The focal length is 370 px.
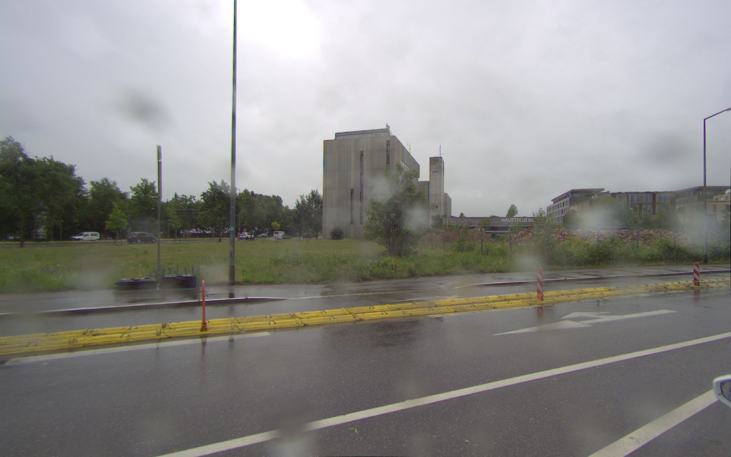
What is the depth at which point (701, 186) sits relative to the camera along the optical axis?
73.6 feet

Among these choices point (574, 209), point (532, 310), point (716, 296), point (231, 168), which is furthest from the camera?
point (574, 209)

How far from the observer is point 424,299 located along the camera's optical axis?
8.12 metres

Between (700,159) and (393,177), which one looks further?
(700,159)

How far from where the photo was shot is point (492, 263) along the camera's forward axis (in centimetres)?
1549

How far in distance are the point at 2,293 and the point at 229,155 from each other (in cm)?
589

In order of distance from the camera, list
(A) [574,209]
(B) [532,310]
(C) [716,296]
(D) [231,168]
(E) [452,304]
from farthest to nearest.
(A) [574,209]
(C) [716,296]
(D) [231,168]
(B) [532,310]
(E) [452,304]

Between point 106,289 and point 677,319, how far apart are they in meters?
16.7

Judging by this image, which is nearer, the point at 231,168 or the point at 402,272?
the point at 231,168

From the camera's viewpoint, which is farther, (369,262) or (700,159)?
(700,159)

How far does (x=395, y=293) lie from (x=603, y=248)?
12.5m

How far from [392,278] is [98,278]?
8544mm

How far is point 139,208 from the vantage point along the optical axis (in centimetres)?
7957

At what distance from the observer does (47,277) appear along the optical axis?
9.37 m

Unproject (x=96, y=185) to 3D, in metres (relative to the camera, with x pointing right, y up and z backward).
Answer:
(-51.40, 8.29, -70.90)

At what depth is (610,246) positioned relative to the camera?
19284mm

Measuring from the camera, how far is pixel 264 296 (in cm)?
880

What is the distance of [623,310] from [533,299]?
1756mm

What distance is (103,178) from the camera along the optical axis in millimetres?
71976

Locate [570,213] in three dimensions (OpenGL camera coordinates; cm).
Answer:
(4030, 342, -7456)

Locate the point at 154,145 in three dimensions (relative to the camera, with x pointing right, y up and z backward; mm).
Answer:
(-5149, 1980, -9013)

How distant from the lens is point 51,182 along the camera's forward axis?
38.1 metres

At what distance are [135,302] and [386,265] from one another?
826 cm
